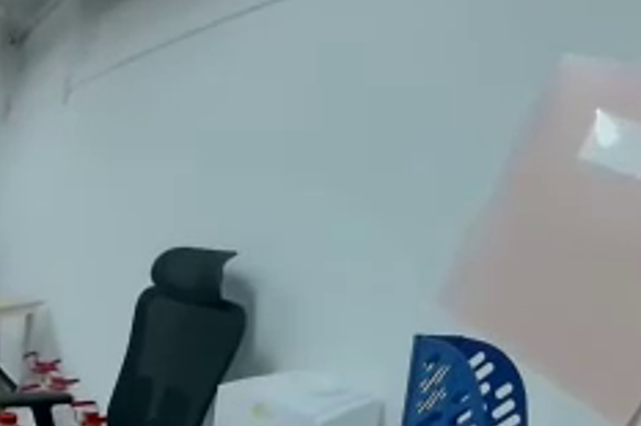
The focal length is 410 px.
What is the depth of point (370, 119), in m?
1.185
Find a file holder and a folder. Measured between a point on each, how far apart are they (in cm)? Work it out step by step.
File holder: at (463, 416), depth ≈ 44.8 cm
Folder: at (609, 234), depth ≈ 35.5 cm
Gap in the image plane ≈ 23.2 cm
Depth gap = 44.8 − 35.5 = 9.3 cm
Distance = √(gap in the image plane² + depth gap²) = √(23.2² + 9.3²) = 25.0 cm
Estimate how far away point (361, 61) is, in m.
1.223
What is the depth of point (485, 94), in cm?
102.2
